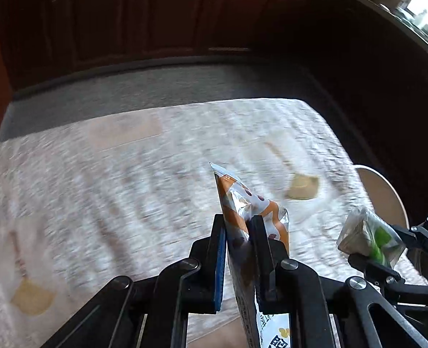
<question>What's the camera depth reading for the orange-and-white snack packet at pixel [242, 277]?
(A) 6 cm
(B) 10 cm
(C) 18 cm</question>
<answer>B</answer>
<question>Camera-to-cream patterned tablecloth at pixel [114, 186] range?
(A) 192 cm
(B) 49 cm
(C) 25 cm
(D) 97 cm</question>
<answer>C</answer>
<question>Depth estimate for the scoop at pixel [300, 186], please.
(A) 66 cm
(B) 44 cm
(C) 30 cm</question>
<answer>C</answer>
